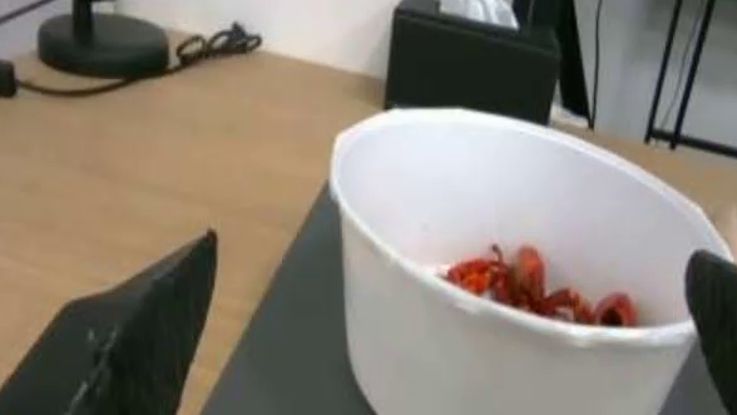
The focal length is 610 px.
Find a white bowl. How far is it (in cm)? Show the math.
Pixel: (522, 403)
Endpoints: (341, 236), (677, 372)
Apparent size = sqrt((677 - 341)**2 + (372 - 236)**2) = 362 px
Physical size ~ 17.6 cm
Distance from the camera = focal length * physical size / apparent size = 610 * 17.6 / 362 = 29.7 cm
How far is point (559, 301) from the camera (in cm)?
42.1
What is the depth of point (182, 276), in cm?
11.4
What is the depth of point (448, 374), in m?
0.29
